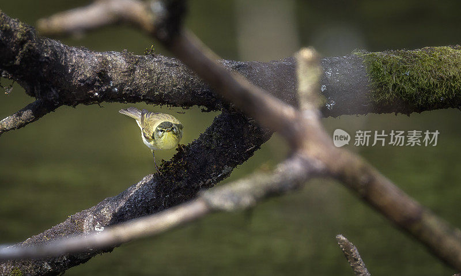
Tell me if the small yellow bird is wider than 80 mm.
no
